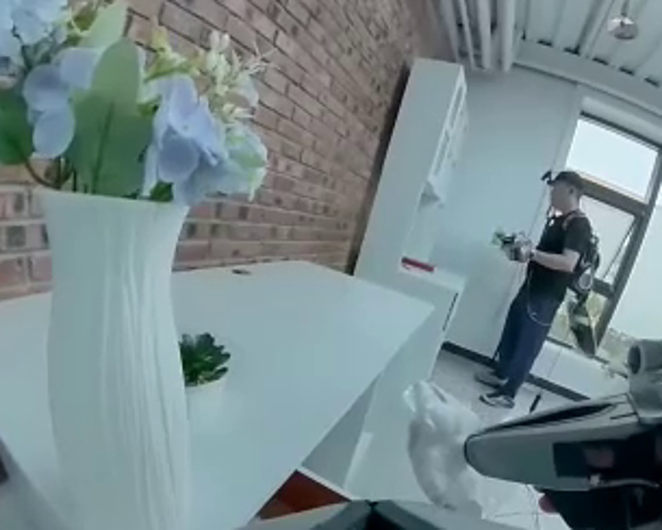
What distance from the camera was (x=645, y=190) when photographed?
2.418 metres

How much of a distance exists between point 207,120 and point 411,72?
1984mm

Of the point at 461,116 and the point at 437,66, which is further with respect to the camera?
the point at 461,116

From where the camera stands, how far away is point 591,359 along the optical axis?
97.27 inches

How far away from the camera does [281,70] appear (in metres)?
1.010

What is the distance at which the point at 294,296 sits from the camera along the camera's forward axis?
2.973ft

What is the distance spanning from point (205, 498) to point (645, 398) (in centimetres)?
32.9

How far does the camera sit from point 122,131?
120 millimetres

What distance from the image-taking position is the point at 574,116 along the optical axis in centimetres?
253.4

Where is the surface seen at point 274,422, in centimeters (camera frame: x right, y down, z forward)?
(-7.1, 18.4, 35.8)

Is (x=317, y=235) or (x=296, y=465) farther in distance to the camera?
(x=317, y=235)

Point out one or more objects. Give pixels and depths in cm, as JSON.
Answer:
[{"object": "vase", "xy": [116, 374], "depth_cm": 15.0}]

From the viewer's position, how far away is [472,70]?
112.01 inches

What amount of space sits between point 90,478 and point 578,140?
3793 mm

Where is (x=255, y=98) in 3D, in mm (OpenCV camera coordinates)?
(-44, -96, 187)

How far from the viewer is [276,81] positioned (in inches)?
39.72

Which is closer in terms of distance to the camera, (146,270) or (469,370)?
(146,270)

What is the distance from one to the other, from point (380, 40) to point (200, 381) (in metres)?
1.718
